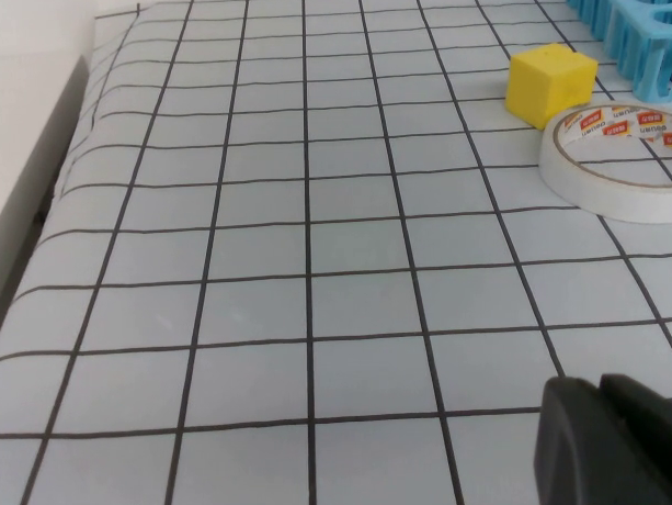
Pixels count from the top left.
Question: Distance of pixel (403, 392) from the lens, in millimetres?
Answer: 267 millimetres

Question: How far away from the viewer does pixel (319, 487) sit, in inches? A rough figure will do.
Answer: 9 inches

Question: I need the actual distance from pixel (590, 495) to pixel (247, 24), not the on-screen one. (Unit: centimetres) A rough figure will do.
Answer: 57 centimetres

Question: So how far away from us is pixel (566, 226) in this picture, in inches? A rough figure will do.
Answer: 14 inches

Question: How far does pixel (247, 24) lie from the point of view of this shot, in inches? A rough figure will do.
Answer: 23 inches

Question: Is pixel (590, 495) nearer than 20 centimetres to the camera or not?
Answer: yes

